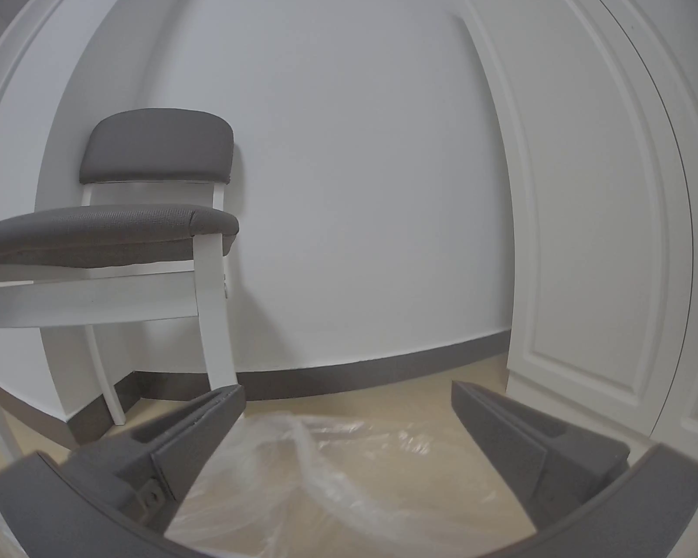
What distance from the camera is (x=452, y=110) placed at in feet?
2.13

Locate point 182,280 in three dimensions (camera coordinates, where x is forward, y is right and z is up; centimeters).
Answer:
(16.5, -14.2, -0.2)

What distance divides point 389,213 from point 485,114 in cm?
63.4

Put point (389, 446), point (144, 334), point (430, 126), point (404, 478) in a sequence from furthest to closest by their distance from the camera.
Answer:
point (430, 126), point (144, 334), point (389, 446), point (404, 478)

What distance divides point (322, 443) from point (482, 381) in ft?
1.69

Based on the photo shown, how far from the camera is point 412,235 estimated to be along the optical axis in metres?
0.65

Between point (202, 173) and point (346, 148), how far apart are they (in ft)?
1.27

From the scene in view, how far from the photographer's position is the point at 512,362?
49.7 centimetres

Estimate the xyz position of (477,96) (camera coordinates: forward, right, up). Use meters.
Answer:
(0.672, 0.523, 0.729)

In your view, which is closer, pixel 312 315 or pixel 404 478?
pixel 404 478

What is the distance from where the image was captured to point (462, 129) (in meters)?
0.67

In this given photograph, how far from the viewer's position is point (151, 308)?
0.15m

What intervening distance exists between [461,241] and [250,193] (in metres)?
0.65

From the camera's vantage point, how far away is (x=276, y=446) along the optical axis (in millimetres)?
398

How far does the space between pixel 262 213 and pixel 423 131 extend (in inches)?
22.37

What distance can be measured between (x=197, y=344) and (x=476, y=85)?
1368 mm

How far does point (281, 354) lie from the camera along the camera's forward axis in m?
0.59

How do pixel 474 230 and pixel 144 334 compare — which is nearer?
pixel 144 334

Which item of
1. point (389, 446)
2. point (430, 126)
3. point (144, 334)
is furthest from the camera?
point (430, 126)

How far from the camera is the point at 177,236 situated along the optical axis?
14.7 centimetres

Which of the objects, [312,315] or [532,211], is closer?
[532,211]

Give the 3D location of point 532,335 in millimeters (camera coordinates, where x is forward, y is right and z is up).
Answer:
(443, 441, -138)

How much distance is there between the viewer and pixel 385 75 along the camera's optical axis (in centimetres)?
58.9
